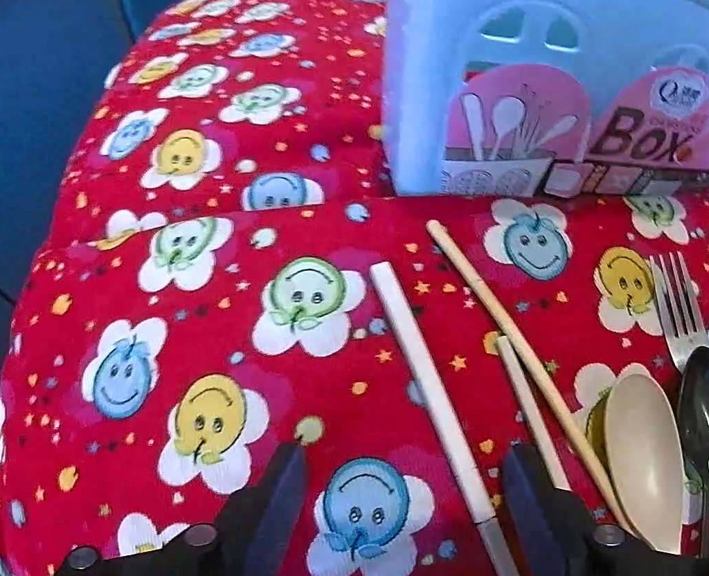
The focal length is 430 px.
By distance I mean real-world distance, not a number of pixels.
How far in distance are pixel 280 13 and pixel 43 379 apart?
11.31 inches

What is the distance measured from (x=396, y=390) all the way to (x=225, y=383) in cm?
5.6

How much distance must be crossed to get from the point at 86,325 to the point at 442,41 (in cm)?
16.3

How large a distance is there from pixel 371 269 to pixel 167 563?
10.8 centimetres

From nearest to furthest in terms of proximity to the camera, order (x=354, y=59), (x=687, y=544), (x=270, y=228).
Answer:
1. (x=687, y=544)
2. (x=270, y=228)
3. (x=354, y=59)

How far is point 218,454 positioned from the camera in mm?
122

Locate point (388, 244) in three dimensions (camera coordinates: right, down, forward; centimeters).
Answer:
(1.2, -1.6, 15.6)

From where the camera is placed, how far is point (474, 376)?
0.129 meters

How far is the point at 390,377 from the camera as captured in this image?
13.0 centimetres

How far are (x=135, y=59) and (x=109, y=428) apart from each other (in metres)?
0.272

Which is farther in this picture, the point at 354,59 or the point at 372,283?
the point at 354,59

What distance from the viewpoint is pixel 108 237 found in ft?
0.577

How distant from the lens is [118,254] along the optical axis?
0.531 feet

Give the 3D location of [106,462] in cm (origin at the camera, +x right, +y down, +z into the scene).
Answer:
(-8.8, 5.6, 12.2)

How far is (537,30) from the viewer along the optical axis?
101 millimetres

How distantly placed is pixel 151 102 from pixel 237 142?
0.256 feet

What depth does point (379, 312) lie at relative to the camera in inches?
5.59

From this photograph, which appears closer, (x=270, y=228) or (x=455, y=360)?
(x=455, y=360)

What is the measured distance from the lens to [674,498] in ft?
0.306

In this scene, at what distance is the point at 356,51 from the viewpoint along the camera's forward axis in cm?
23.1

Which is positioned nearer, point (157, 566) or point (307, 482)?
point (157, 566)

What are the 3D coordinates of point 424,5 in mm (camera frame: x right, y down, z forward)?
(17, -81, 102)

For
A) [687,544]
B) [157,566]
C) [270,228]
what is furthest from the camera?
[270,228]
